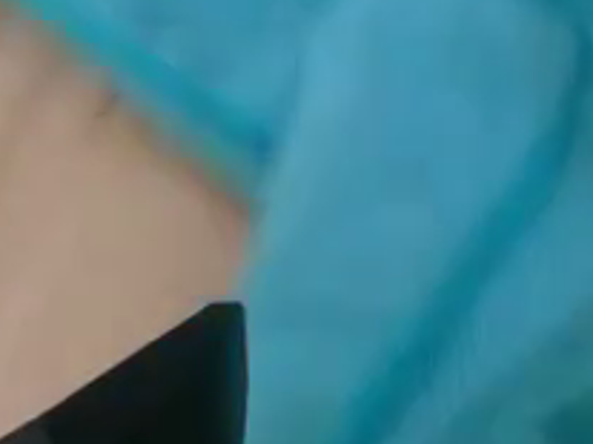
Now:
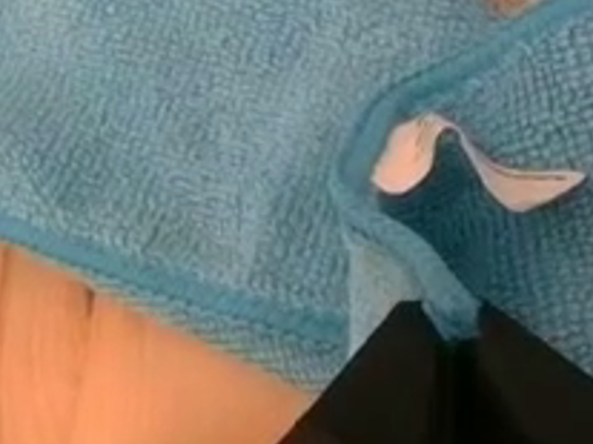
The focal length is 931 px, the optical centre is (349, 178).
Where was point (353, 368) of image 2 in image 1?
on the gripper
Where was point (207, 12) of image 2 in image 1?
out of view
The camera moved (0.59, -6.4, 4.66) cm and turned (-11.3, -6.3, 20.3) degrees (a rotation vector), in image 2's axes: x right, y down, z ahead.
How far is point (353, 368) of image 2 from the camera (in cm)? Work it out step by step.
Match in image 1: it moves with the camera, so can't triangulate
Estimated depth ≈ 8.5 cm
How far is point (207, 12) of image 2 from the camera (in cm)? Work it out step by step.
Match in image 1: out of view, so can't triangulate
Estimated depth ≈ 16.9 cm
